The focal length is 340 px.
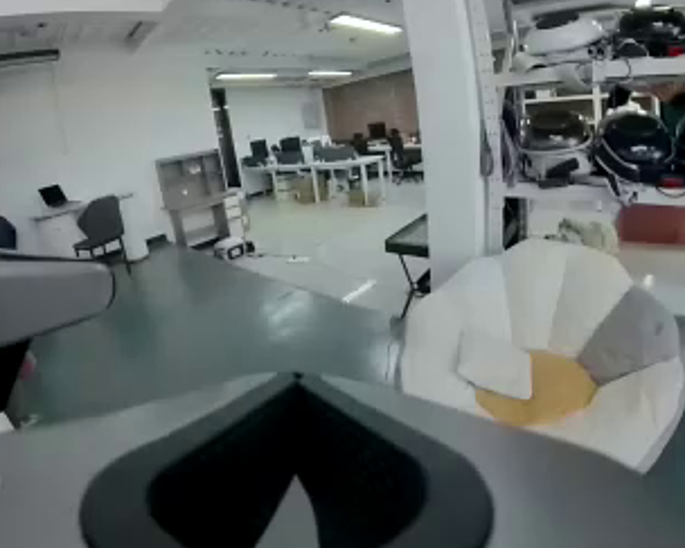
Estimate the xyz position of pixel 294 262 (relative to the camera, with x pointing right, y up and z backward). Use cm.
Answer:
(-49.8, 11.1, -352.2)

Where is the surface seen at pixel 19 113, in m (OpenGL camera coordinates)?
(-3.248, 1.496, -2.301)

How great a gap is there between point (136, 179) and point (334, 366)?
10.825ft

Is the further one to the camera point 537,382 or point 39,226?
point 39,226

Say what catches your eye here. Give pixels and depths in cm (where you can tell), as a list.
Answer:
- seat [634,418]
- pillar [442,71]: 110.1 cm
- pillow [494,366]: 102.4 cm

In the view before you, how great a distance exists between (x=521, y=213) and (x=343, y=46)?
4590 millimetres

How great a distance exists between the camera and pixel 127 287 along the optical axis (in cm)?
265.7

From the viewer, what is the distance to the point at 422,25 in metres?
1.06

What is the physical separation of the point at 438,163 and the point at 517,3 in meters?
0.98

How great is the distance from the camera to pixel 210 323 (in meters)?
2.00

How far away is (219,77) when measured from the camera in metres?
4.27

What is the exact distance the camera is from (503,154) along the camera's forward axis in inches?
47.94

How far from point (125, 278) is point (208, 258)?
823 millimetres

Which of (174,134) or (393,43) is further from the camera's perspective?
(393,43)

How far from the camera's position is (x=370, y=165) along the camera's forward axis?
5686mm

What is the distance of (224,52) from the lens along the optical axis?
13.456 feet

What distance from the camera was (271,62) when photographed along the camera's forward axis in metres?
4.56
